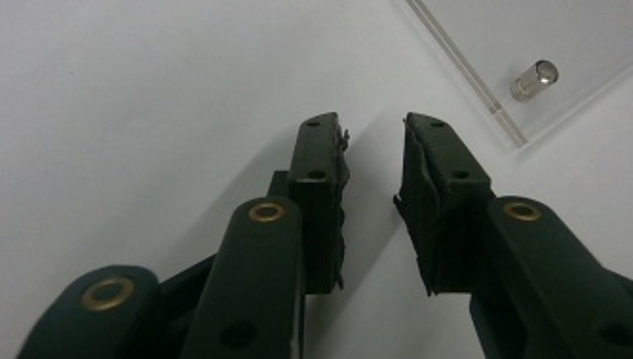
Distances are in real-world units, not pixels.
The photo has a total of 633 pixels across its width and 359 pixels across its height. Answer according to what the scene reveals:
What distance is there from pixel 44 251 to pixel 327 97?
80 millimetres

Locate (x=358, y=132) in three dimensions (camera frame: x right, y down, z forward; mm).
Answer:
(12, -13, 116)

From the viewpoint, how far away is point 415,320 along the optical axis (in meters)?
0.103

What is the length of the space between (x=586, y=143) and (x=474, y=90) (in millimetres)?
40

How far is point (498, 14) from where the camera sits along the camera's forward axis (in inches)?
5.25

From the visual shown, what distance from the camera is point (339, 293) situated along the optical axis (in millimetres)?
102

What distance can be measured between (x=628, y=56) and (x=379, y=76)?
96 millimetres

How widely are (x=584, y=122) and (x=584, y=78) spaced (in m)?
0.017

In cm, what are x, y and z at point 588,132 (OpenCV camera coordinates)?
(8.8, -1.5, 12.6)

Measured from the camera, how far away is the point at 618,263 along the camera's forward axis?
0.116 m

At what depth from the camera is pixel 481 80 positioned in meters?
0.126

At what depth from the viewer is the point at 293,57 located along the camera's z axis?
121 mm

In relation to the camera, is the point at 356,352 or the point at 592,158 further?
the point at 592,158

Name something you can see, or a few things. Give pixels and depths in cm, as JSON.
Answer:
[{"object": "short standoff", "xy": [535, 80], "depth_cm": 12.5}]

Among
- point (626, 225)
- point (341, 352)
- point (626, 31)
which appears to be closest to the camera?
point (341, 352)

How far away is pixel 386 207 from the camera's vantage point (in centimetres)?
11.0

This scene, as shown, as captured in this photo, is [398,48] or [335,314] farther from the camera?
[398,48]

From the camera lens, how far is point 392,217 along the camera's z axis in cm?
10.9
